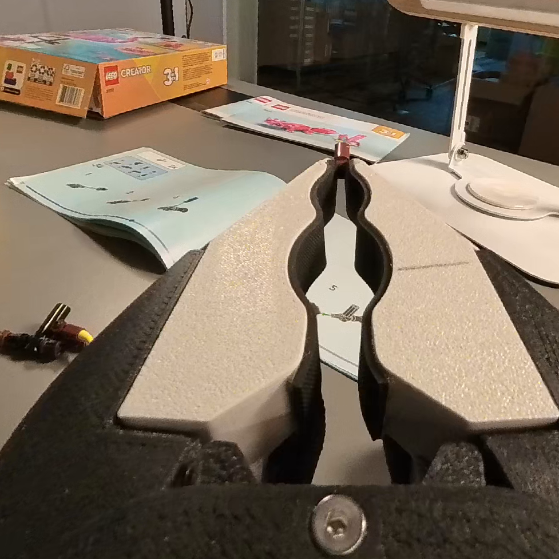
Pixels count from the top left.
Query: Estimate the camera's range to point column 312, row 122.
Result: 54.4 cm
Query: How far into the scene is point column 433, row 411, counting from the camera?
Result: 6.8 cm
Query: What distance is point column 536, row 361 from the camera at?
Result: 7.1 cm
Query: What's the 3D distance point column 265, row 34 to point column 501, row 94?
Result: 207.3 cm
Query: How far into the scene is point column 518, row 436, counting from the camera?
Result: 6.4 cm
